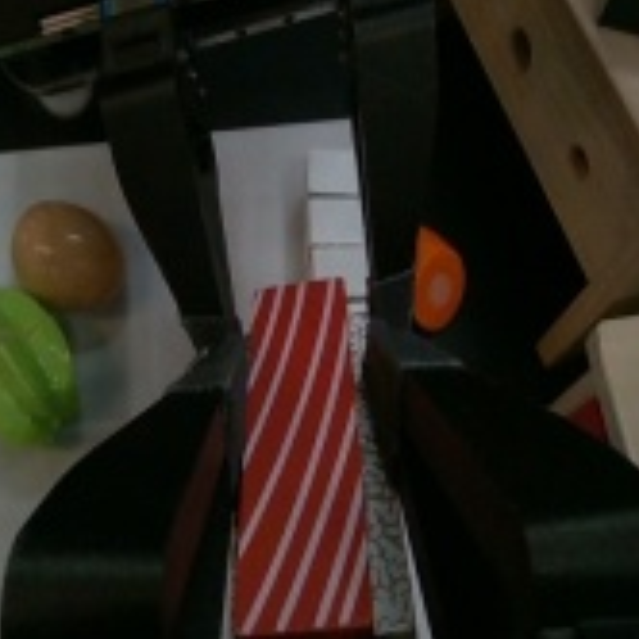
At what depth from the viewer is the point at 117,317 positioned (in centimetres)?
32.3

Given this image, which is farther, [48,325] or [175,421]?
[48,325]

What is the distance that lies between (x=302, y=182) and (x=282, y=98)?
52 mm

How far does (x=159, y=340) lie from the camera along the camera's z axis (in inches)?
12.63

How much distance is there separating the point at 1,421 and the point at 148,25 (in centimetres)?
18.9

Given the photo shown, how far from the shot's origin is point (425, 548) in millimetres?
116

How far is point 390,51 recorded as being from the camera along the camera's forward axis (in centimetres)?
14.9

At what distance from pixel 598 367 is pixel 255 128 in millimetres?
231

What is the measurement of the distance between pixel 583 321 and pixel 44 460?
0.264 metres

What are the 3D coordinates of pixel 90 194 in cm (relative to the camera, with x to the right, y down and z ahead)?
(-13.7, -5.6, 35.0)

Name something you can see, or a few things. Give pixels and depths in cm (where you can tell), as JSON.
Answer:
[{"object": "salmon", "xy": [309, 433]}, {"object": "brown ball", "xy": [63, 255], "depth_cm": 29.7}]

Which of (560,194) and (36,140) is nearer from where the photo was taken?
(560,194)

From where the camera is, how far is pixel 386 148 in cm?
15.7

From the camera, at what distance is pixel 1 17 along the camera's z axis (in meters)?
0.142

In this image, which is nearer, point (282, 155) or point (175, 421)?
point (175, 421)

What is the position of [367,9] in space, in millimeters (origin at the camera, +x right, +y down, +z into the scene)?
(12, -57, 147)

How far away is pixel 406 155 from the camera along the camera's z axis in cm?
15.7

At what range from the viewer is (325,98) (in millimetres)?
391
